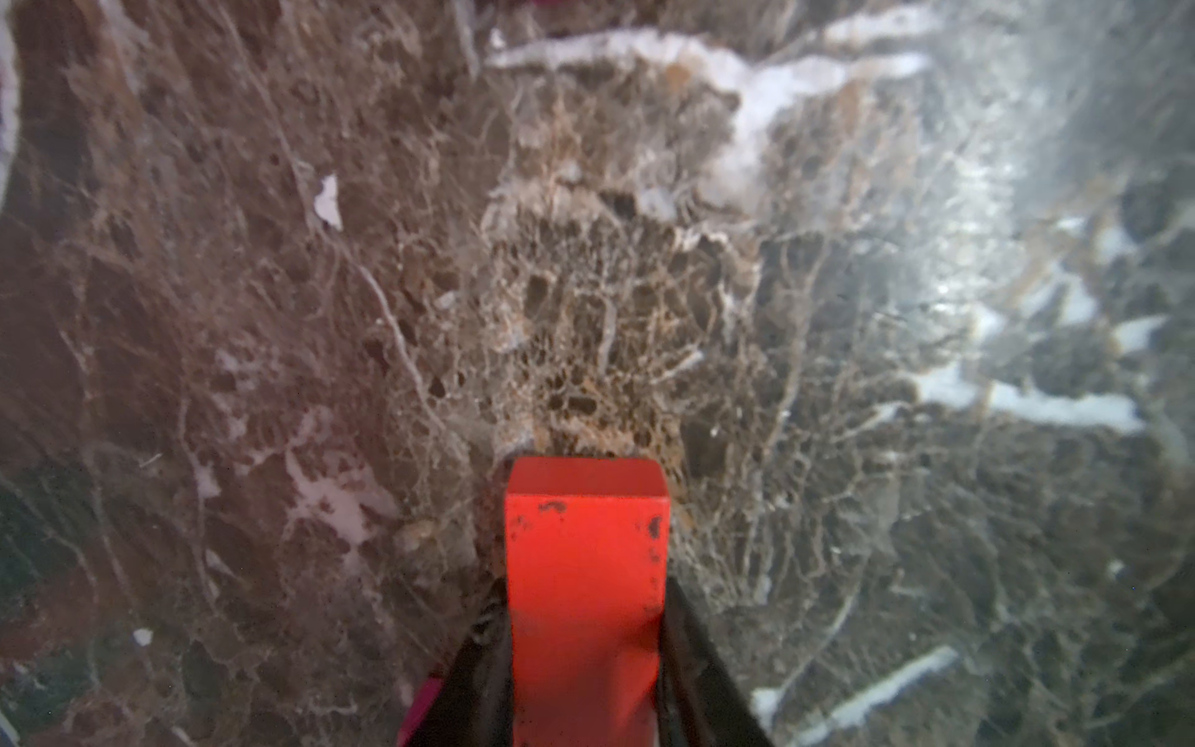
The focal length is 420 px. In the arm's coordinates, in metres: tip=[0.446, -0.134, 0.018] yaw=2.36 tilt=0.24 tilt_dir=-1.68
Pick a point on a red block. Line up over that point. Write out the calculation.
Red block: pixel (586, 568)
Where the gripper would land: (587, 599)
Offset right in the image ≈ 0.002 m
Offset up in the image ≈ 0.019 m
Image right, in the arm's axes = (cos(yaw), sin(yaw)) = (cos(2.36), sin(2.36)) = (-0.710, 0.704)
Image up, in the arm's axes = (-sin(yaw), cos(yaw)) = (-0.704, -0.710)
Move = offset right * image right + offset up * image up = 0.002 * (-0.710, 0.704) + 0.019 * (-0.704, -0.710) = (-0.015, -0.012) m
New position = tip + move = (0.446, -0.134) + (-0.015, -0.012) = (0.431, -0.146) m
Distance to move = sqrt((-0.015)^2 + (-0.012)^2) = 0.019 m
Lined up before the move (within 0.02 m)? 0.019 < 0.02, so yes
